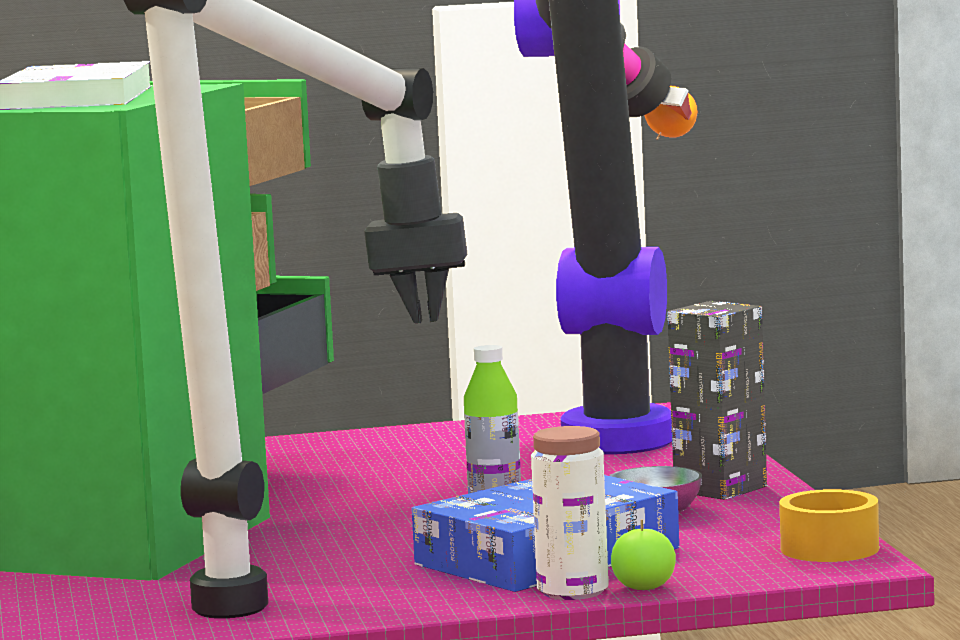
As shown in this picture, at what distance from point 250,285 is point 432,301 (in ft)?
0.68

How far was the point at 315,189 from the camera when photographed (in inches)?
207.34

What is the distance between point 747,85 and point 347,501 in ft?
8.46

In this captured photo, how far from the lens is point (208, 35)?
5.17 metres

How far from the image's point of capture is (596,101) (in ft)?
10.24

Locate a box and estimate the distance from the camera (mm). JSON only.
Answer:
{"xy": [718, 396], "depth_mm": 2969}

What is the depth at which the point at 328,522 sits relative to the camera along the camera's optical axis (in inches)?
116.99

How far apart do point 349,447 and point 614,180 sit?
1.495 ft

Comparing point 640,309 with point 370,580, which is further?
point 640,309

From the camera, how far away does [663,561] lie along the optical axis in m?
2.63

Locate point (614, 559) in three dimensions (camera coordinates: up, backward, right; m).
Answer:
(-0.222, -2.646, 0.124)

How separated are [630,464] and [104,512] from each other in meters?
0.66

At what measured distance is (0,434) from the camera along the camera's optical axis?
2808 mm

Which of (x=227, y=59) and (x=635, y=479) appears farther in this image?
(x=227, y=59)

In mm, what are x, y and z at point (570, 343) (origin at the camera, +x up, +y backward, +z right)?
(-36, -4412, 140)

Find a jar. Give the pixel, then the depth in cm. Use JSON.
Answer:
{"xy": [569, 512], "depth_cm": 261.5}

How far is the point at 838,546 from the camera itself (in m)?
2.72

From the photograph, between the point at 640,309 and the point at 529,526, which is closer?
the point at 529,526

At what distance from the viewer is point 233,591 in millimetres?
2621
